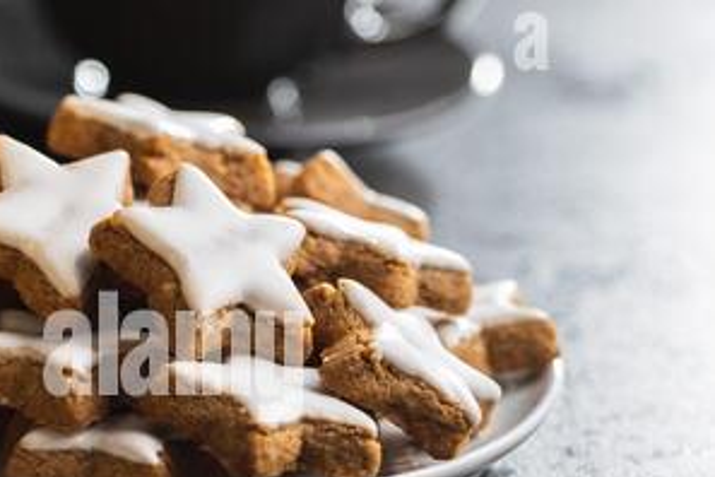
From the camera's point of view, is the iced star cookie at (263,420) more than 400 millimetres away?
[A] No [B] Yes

[B] Yes

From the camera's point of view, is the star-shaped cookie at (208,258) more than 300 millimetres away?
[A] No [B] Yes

[B] Yes

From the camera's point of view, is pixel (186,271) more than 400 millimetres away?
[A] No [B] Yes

[B] Yes

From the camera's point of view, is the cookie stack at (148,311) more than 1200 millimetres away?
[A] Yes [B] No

[B] No

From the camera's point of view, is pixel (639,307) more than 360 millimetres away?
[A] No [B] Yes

[B] Yes

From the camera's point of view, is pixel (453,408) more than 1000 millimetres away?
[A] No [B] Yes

[A] No

